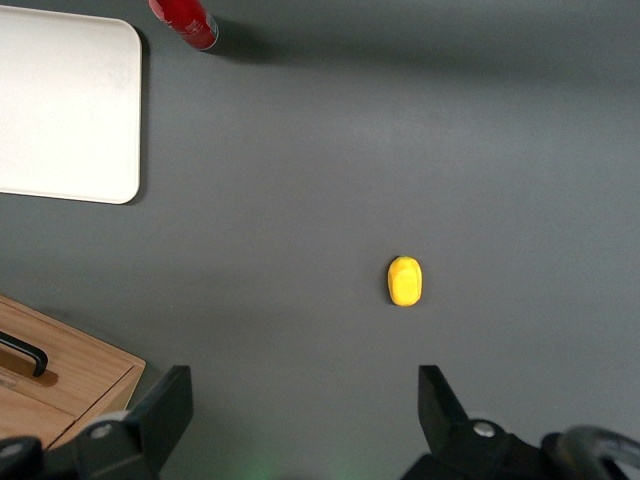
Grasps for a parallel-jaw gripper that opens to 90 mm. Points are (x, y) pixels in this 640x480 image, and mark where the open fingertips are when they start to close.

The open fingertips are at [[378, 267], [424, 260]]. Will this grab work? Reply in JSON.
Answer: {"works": true}

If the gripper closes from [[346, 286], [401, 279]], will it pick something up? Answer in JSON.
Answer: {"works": false, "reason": "finger_hits_object"}

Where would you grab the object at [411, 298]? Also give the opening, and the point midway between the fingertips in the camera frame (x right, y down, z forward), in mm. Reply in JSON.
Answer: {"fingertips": [[381, 280], [423, 276]], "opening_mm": 68, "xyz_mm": [123, 61, 610]}

